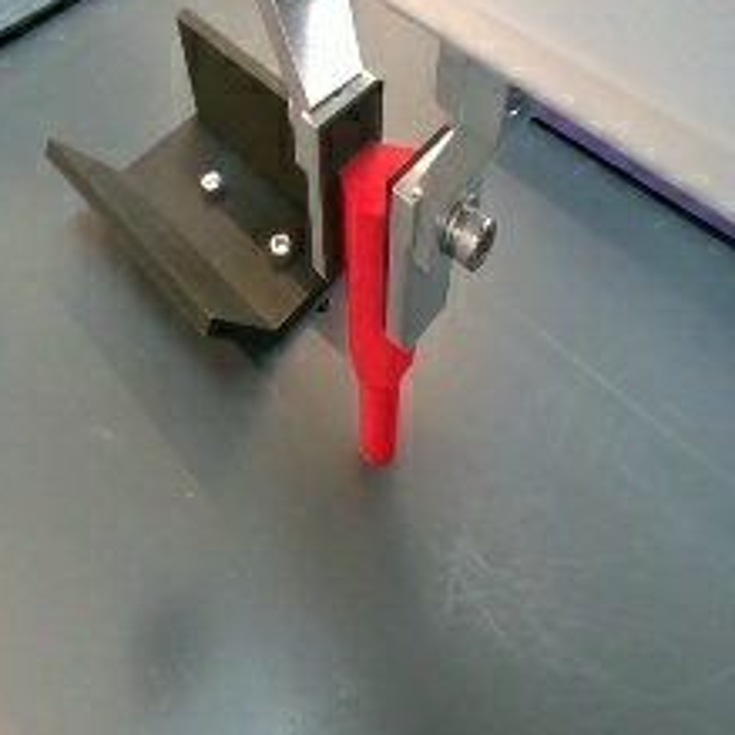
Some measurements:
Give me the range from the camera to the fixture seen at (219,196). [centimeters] 26.4 centimetres
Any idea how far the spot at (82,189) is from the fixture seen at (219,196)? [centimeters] 6.4 centimetres
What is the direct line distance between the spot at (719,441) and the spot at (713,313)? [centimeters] 5.2 centimetres
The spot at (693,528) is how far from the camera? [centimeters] 19.7 centimetres
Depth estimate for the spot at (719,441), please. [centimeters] 21.2 centimetres
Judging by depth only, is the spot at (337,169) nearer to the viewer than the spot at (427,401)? yes
